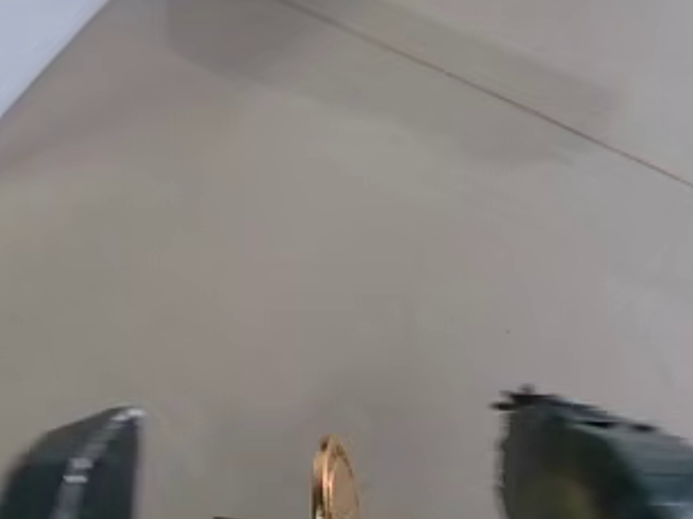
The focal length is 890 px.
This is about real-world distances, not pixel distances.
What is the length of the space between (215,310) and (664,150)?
11.3 centimetres

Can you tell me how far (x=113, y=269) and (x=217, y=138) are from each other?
43mm

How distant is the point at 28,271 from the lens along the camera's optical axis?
156mm

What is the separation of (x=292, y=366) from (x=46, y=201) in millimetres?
60

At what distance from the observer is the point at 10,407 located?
135mm

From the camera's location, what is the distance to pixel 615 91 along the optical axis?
22.4 cm

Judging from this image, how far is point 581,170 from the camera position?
201 mm

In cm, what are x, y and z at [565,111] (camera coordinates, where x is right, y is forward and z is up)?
(4.9, 21.5, 3.3)

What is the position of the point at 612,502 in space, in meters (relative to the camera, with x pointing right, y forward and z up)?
(0.023, 0.078, -0.021)

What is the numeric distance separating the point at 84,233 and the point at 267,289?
0.036 m

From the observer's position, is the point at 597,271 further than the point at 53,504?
Yes

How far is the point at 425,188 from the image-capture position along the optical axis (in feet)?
0.619

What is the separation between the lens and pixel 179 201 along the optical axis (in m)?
0.174

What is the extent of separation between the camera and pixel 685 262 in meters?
0.185

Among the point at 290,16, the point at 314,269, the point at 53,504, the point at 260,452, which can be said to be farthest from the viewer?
the point at 290,16

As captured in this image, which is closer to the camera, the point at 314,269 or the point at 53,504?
the point at 53,504

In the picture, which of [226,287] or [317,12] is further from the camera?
[317,12]

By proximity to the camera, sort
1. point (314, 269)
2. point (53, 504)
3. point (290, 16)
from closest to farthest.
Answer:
point (53, 504) < point (314, 269) < point (290, 16)

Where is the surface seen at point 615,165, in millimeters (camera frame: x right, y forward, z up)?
(57, 204, 19)

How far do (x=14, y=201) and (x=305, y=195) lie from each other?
5.7cm

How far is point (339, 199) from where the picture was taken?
0.596ft

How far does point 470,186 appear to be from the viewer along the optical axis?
191mm

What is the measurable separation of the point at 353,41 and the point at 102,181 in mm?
78
